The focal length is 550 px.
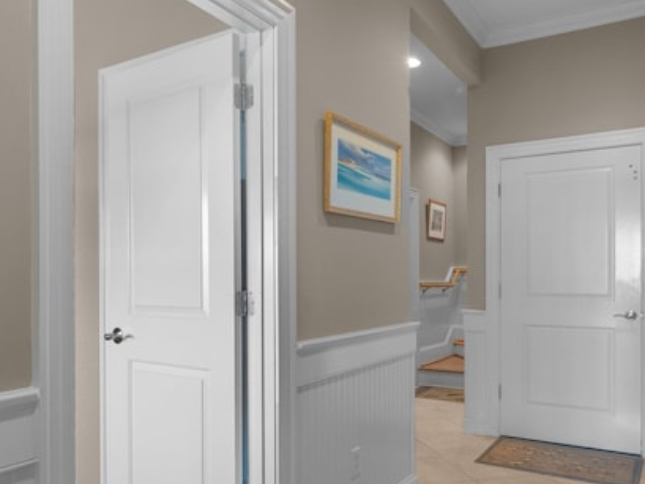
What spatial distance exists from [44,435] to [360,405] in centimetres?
146

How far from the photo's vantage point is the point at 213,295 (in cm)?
195

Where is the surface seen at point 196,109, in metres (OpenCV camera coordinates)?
(-0.45, -0.47, 2.06)

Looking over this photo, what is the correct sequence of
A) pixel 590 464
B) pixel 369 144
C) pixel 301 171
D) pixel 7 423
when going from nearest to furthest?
pixel 7 423 → pixel 301 171 → pixel 369 144 → pixel 590 464

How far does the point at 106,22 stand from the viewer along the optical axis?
8.31 feet

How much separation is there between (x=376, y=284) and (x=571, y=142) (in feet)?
6.62

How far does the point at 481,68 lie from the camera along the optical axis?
4058 mm

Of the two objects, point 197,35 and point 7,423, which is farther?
point 197,35

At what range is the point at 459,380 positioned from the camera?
5493 mm

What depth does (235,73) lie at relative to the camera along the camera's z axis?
196 centimetres

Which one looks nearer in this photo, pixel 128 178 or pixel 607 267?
pixel 128 178

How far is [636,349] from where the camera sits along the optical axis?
340cm

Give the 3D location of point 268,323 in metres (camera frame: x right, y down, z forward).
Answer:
(-0.18, 0.28, 1.88)

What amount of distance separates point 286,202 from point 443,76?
11.3 feet

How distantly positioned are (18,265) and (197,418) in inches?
42.2

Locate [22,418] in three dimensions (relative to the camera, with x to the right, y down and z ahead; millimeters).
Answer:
(-596, 353, 1096)

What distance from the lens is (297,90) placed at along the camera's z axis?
2.04m

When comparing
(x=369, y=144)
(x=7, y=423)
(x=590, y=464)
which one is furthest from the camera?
(x=590, y=464)

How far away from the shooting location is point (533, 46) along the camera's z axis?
3883mm

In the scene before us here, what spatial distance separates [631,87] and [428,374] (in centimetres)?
329

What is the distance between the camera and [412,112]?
19.2ft

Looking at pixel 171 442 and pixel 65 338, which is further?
pixel 171 442

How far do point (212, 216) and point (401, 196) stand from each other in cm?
109
